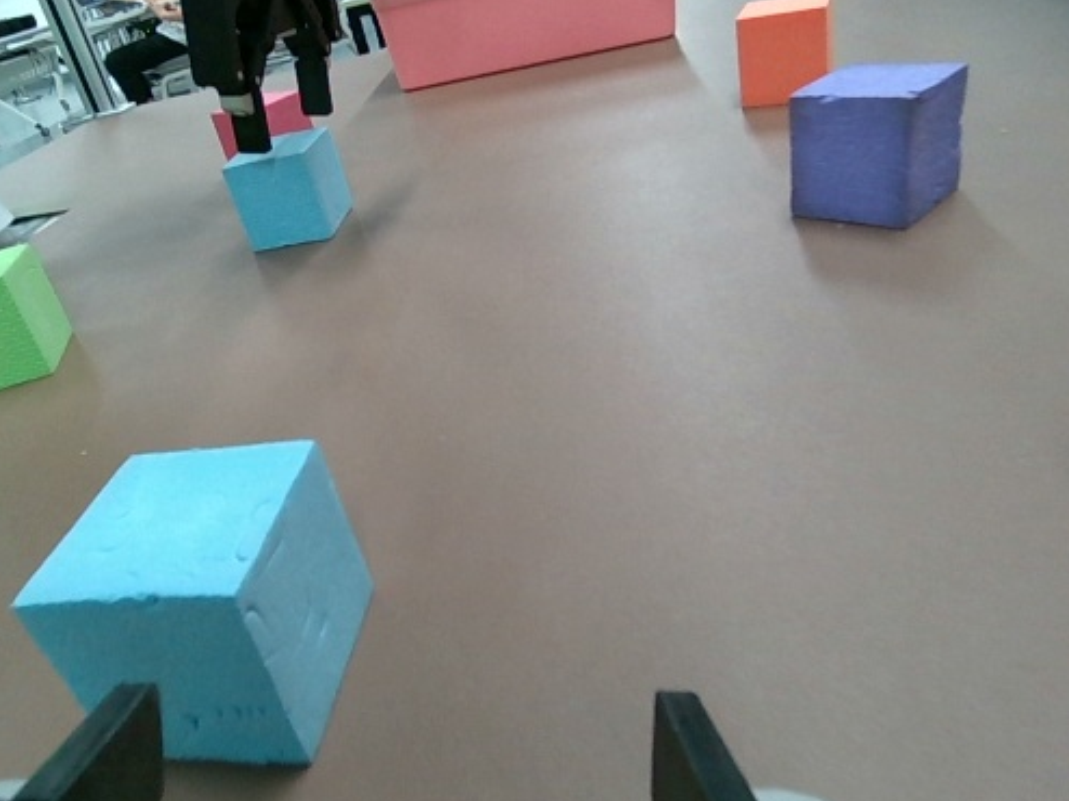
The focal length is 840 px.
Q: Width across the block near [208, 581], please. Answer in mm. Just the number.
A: 93
